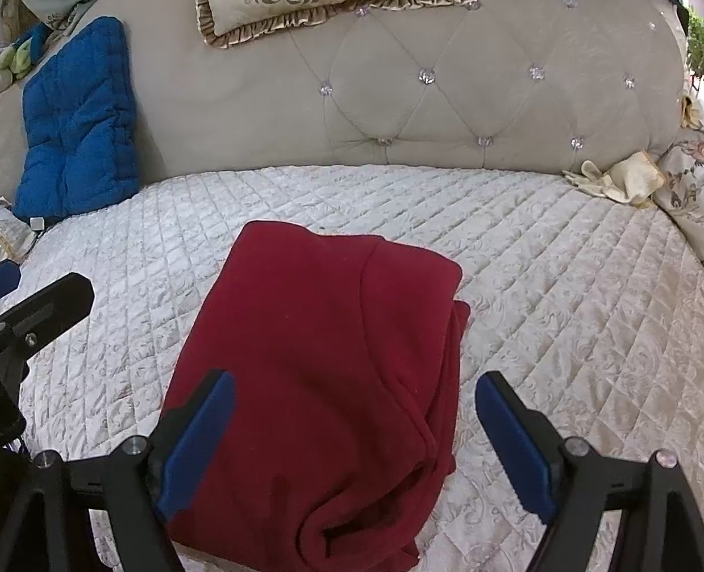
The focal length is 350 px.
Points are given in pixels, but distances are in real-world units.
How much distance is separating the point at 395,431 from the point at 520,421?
0.283 ft

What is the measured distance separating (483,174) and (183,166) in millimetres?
599

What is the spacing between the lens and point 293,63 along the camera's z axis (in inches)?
18.44

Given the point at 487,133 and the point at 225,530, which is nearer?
the point at 225,530

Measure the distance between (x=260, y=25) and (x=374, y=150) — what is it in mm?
297

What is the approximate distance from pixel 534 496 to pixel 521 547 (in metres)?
0.144

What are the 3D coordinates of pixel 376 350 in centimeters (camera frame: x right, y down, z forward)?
(1.4, 3.6, 19.2)

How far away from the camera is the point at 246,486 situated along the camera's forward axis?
0.148 m

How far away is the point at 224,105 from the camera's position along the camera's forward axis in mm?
542

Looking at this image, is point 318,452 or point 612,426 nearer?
point 318,452

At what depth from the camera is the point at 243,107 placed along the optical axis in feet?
1.754

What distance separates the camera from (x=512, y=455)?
0.262 feet

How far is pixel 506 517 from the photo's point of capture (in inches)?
6.33

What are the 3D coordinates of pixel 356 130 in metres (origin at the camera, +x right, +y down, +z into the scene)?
(0.007, -0.242, 0.503)

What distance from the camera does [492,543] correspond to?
0.494 feet

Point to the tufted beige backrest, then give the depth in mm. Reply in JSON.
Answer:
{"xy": [482, 84], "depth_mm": 404}

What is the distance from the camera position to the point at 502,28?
353mm

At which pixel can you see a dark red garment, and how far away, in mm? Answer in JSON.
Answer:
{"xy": [323, 380], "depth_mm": 187}

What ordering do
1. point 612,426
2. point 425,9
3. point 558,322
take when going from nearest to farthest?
1. point 612,426
2. point 558,322
3. point 425,9

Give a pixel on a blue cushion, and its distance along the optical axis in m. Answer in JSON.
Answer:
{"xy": [79, 124], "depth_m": 0.521}
